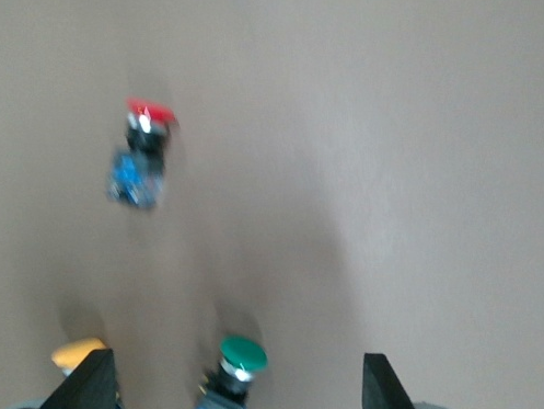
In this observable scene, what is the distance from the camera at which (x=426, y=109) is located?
334mm

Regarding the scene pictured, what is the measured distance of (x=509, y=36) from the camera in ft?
1.078

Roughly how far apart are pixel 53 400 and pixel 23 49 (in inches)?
14.06

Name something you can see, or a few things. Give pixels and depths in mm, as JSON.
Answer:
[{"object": "green cap", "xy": [243, 354], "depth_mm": 327}]

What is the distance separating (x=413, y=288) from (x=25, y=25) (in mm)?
401

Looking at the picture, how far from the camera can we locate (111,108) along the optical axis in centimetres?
36.2

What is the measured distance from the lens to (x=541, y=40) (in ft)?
1.070

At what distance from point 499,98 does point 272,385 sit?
0.291 m

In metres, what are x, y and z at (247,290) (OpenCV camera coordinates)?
(-0.020, 0.070, 0.347)

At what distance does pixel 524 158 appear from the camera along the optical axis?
12.83 inches

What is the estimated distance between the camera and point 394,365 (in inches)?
13.15

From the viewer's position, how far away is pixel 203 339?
35.1 centimetres

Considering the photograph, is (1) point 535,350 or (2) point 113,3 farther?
(2) point 113,3

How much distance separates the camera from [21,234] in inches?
14.57

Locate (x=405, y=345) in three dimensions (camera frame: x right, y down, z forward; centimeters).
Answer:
(10.6, 11.2, 33.3)

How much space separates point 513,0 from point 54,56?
38.2 cm

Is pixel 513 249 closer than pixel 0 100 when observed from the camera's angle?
Yes
